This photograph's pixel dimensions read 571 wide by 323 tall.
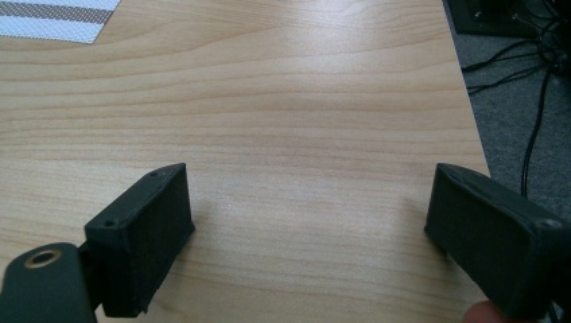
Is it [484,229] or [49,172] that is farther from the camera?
[49,172]

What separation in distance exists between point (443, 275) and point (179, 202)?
8.5cm

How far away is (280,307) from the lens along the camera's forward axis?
90 millimetres

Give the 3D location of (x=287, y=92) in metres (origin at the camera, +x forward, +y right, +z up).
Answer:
(0.131, 0.001, 0.031)

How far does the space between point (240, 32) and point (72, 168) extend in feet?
0.322

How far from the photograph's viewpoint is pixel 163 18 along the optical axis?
155 millimetres

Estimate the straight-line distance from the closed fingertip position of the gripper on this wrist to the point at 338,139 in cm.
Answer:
2.1

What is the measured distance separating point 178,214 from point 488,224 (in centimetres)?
7.6

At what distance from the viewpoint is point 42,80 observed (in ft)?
0.441

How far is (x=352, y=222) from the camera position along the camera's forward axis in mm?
103

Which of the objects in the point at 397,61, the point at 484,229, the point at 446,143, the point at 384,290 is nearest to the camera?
the point at 484,229

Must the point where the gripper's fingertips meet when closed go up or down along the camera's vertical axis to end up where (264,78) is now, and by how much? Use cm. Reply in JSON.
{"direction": "up", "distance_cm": 4.4}

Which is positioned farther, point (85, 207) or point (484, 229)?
point (85, 207)

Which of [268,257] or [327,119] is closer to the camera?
[268,257]

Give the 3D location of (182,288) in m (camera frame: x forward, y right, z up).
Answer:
(0.093, -0.033, -0.041)

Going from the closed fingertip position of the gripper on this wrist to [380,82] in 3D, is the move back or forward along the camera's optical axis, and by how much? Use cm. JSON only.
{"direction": "forward", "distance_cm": 2.1}

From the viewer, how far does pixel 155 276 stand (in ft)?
0.229

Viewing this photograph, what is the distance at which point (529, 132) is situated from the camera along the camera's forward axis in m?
0.893

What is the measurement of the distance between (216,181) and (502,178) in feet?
3.144

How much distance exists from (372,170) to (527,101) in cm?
114.9

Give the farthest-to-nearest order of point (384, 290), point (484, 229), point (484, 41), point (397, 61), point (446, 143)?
point (484, 41)
point (397, 61)
point (446, 143)
point (384, 290)
point (484, 229)

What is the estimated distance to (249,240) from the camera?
0.100 meters

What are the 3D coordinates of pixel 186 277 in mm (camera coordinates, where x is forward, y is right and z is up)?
(94, -32, -38)

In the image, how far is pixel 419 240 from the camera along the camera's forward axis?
0.100 meters

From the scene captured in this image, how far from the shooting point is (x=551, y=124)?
35.76 inches

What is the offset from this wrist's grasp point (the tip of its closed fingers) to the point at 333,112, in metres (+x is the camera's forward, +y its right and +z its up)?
(0.013, 0.012, 0.027)

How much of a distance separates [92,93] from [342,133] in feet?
0.369
